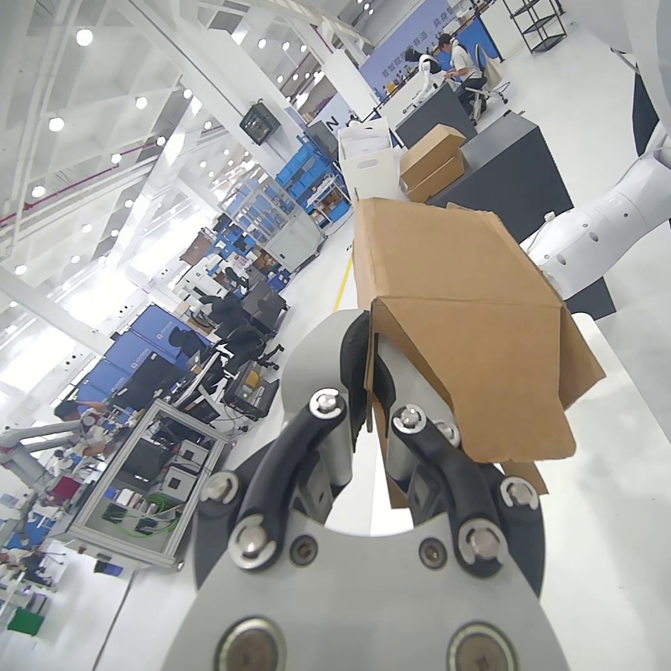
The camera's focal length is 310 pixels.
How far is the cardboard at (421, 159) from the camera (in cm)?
99.9
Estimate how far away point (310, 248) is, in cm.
616.3
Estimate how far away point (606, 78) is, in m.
2.581
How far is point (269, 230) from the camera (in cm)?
600.0
